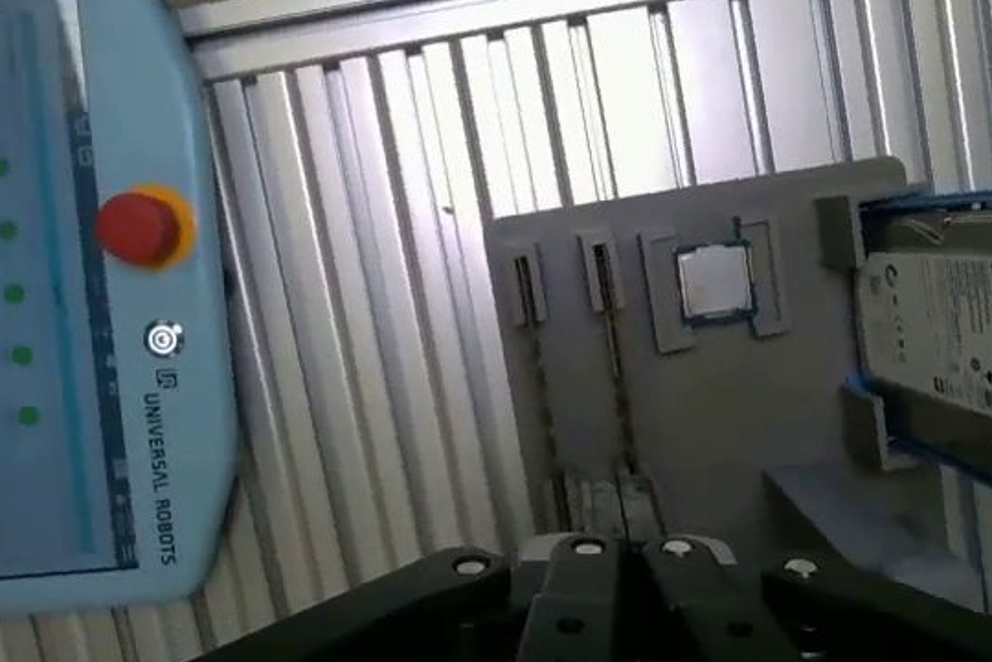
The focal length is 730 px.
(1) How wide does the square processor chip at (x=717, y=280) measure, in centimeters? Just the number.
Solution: 3.3
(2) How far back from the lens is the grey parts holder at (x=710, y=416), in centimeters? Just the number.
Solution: 35.7
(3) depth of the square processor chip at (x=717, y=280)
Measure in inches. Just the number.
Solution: 13.4
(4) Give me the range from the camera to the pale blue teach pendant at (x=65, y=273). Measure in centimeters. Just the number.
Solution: 31.7
